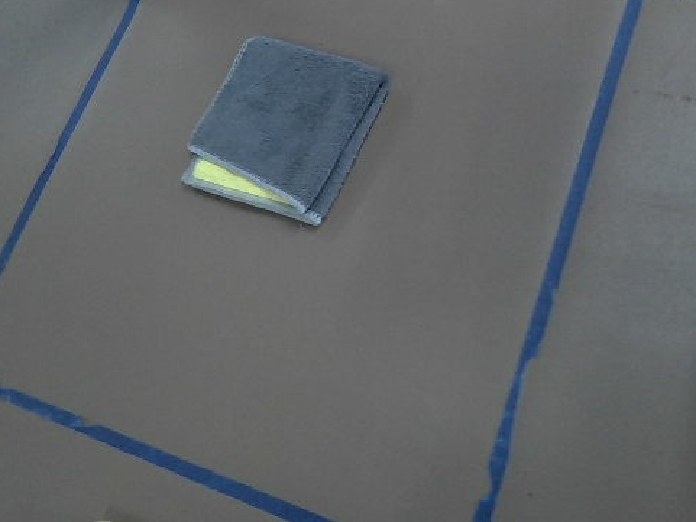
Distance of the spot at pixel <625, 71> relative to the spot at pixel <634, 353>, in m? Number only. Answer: 0.191
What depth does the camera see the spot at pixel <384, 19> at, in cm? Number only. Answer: 51.0
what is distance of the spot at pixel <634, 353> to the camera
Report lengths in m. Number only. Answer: 0.378
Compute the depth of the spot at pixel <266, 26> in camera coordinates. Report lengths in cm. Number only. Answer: 53.7
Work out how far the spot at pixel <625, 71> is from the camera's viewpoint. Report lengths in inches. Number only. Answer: 17.4
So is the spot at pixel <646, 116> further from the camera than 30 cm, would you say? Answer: yep
